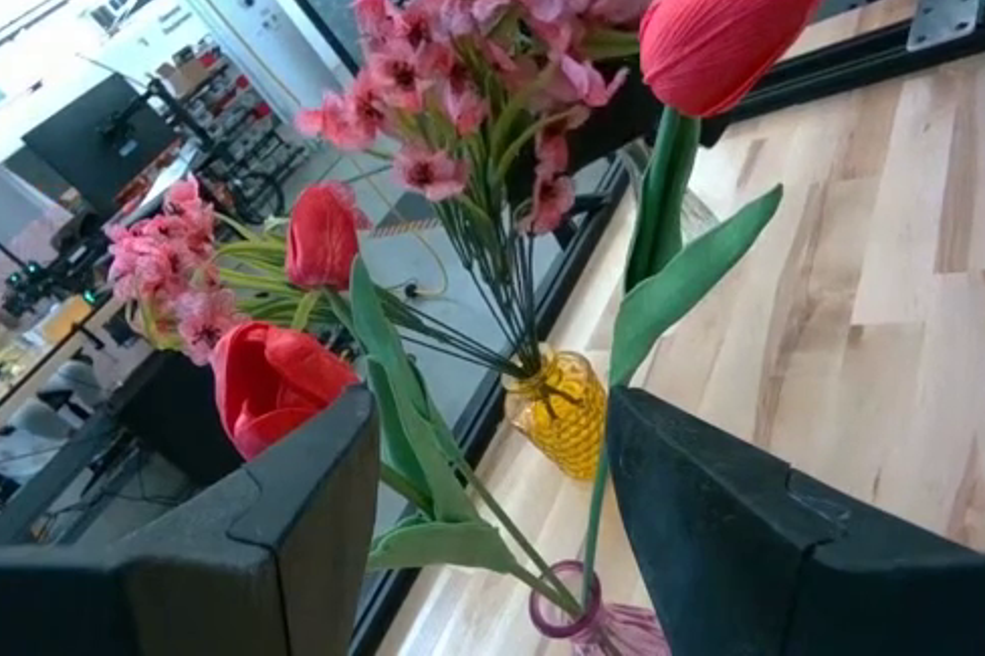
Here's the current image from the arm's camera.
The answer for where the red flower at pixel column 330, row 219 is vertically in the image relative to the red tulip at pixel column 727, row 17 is down.
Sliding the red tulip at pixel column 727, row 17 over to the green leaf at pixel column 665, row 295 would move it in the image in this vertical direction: down.
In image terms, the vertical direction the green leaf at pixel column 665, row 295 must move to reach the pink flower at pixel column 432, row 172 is up.
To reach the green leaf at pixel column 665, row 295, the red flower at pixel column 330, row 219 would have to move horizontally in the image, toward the right.
